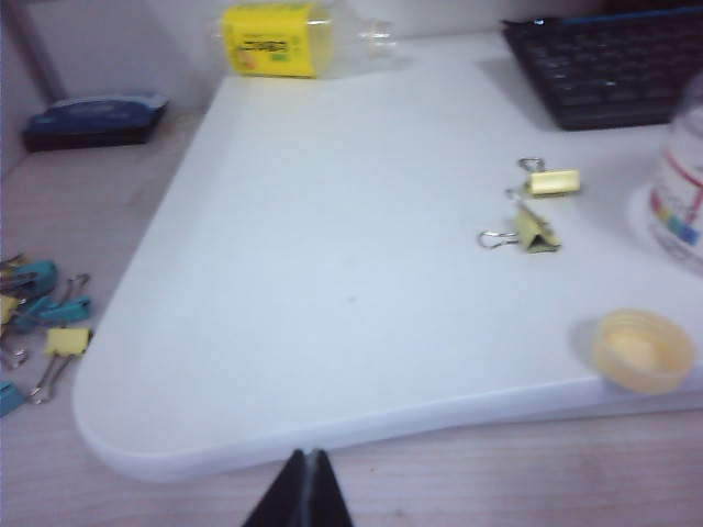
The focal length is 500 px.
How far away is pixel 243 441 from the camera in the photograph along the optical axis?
18.2 centimetres

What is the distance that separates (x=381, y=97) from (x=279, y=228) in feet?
0.636

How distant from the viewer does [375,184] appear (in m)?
0.312

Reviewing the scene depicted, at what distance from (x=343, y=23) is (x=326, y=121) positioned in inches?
4.25

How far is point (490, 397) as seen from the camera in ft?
0.617

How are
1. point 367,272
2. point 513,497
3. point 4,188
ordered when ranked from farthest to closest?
point 4,188 → point 367,272 → point 513,497

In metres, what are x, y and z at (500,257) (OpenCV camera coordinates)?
(0.070, -0.004, 0.249)

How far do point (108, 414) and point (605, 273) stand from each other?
0.223 metres

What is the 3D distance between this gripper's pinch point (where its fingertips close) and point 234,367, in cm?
12.2

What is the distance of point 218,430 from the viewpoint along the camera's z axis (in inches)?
7.32

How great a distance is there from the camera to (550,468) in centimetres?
22.4

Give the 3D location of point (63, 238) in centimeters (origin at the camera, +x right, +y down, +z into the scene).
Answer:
(-23.3, -2.1, 39.3)

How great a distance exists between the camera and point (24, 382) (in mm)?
281

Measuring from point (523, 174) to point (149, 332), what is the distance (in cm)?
22.8

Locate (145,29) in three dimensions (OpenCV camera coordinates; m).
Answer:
(-0.227, -0.249, 0.529)

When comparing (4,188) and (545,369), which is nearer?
(545,369)

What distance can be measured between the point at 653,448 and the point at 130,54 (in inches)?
23.15

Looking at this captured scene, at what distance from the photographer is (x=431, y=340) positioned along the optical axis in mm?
210

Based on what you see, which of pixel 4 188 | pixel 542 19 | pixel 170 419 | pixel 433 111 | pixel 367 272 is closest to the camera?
pixel 170 419

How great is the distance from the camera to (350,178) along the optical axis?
0.321 metres

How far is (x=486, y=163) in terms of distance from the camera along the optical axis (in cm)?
32.2

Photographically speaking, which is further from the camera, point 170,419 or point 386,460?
point 386,460

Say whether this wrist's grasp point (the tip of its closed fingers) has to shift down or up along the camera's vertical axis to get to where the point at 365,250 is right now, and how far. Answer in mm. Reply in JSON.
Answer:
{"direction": "up", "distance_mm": 45}

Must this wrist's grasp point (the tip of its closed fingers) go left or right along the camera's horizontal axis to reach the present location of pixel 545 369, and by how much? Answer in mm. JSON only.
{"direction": "right", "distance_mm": 81}

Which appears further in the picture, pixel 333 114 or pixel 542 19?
pixel 542 19

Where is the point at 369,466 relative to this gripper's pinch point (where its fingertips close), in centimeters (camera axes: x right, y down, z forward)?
(1.3, 5.5, 13.6)

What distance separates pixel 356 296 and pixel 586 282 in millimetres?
106
